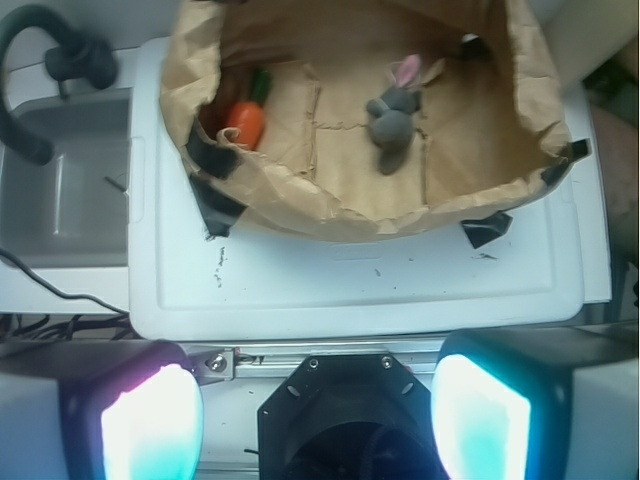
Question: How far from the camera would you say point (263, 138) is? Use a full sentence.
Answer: The camera depth at point (263, 138) is 0.309 metres.

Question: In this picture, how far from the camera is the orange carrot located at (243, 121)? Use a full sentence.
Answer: The image puts the orange carrot located at (243, 121) at a depth of 0.292 metres.

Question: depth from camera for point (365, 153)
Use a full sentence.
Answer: Along the camera's viewing axis, point (365, 153) is 0.309 metres out.

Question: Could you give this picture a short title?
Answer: Toys in a crinkled paper enclosure

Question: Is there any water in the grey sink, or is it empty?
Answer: The part of the sink in view looks empty of water.

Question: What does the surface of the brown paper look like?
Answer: It looks creased and wrinkled, with uneven, torn-looking edges.

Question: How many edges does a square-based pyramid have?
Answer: A square-based pyramid has eight edges.

